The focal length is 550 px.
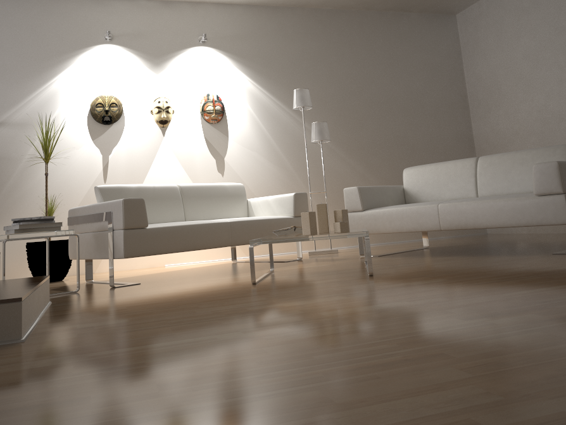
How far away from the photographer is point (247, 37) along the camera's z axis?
19.7ft

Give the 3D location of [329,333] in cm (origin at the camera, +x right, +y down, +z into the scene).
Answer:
(14, 36, 176)

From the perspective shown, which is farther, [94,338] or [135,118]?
[135,118]

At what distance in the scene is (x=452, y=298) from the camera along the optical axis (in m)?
2.23

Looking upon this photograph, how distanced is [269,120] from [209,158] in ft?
2.63

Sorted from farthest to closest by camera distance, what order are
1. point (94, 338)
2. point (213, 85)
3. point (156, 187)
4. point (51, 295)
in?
point (213, 85), point (156, 187), point (51, 295), point (94, 338)

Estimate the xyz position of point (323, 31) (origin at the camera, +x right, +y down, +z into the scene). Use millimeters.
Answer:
(477, -2121, 6304)

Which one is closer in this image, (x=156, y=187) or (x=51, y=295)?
(x=51, y=295)

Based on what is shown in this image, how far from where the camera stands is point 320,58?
247 inches

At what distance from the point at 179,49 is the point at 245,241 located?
2523mm

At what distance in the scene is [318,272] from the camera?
374cm

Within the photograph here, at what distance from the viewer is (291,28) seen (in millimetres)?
6181

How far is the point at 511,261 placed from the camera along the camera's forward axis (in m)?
3.42

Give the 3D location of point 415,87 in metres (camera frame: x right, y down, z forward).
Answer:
(1.62, -1.53, 6.65)

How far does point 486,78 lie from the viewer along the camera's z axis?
6.51 meters

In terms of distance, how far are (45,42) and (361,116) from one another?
352 cm

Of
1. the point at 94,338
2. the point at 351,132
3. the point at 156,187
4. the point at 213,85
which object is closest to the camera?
the point at 94,338

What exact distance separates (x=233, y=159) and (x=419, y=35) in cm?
289

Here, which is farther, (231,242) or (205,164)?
(205,164)

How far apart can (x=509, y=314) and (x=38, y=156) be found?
15.5 feet

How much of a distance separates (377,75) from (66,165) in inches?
143

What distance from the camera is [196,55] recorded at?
19.1 feet

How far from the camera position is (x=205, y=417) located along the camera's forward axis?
1.10m
